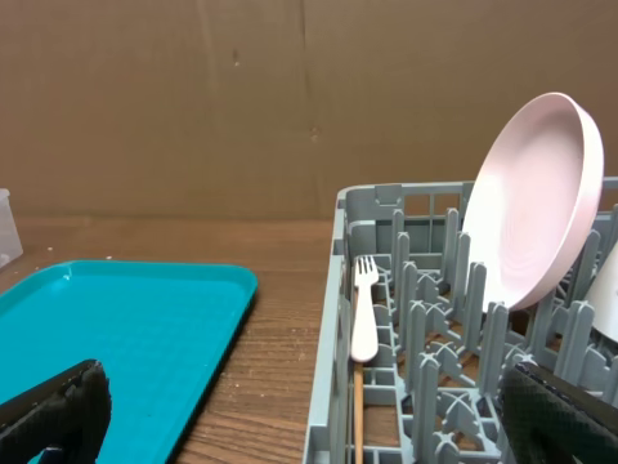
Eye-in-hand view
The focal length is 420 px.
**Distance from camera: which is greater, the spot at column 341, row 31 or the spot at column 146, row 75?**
The spot at column 146, row 75 is more distant.

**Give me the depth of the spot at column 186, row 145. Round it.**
Maybe 65 cm.

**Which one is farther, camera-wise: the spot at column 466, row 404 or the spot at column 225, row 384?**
The farther one is the spot at column 225, row 384.

